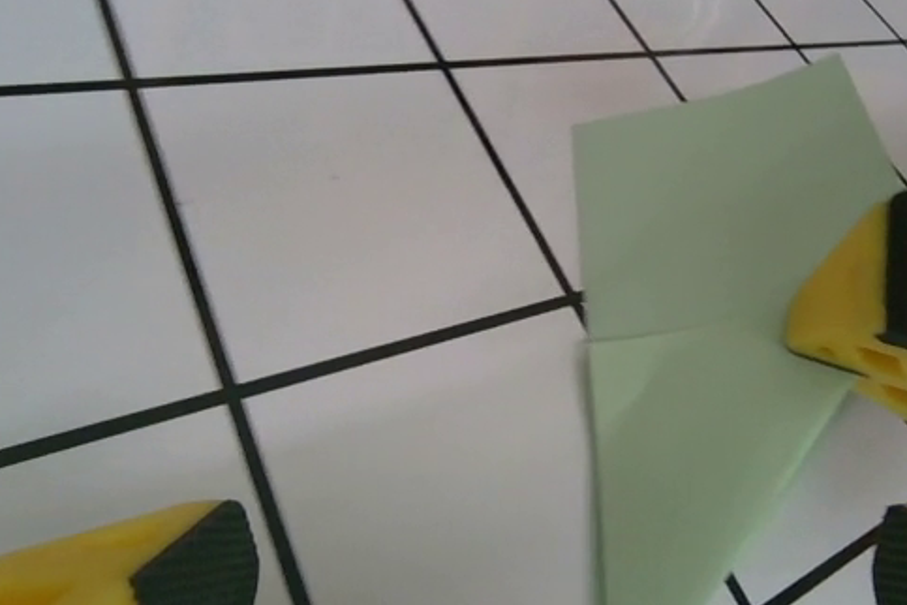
Does the TCP fall short of the paper located at (708, 263) after 40 cm along its heading? True or false?
false

State whether the paper located at (708, 263) appears left or right of the gripper.
right

